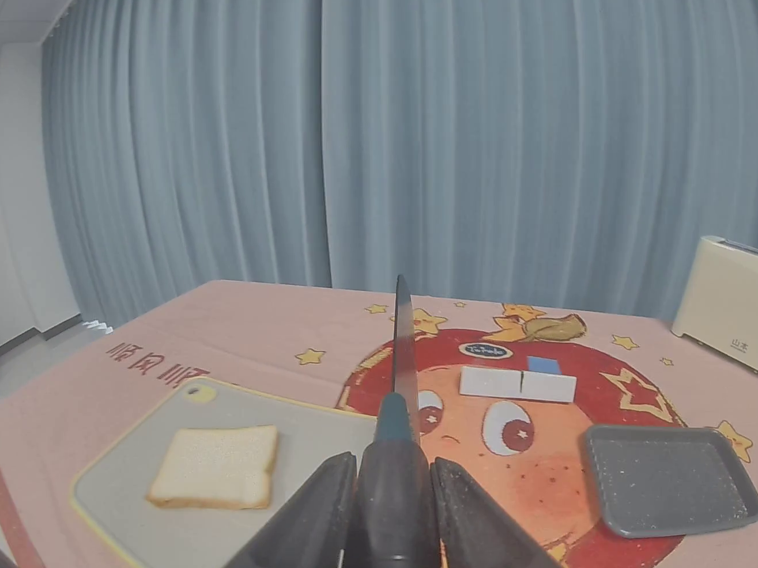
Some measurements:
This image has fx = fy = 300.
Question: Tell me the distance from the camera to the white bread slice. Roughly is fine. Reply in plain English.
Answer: Along the camera's viewing axis, the white bread slice is 0.19 m out.

